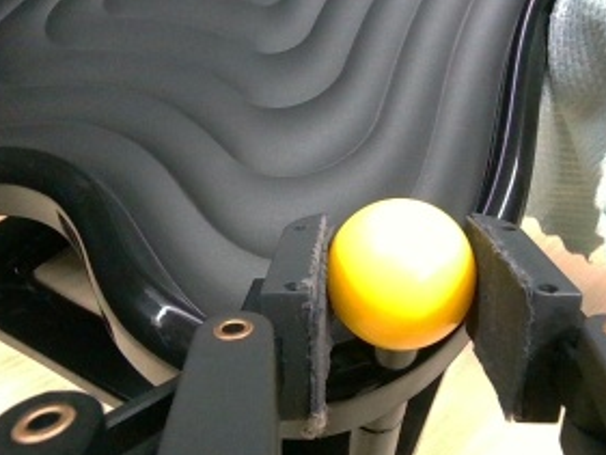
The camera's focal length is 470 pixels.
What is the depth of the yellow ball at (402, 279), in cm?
9.3
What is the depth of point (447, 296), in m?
0.088
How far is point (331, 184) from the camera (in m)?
0.151
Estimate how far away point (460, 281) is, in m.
0.090
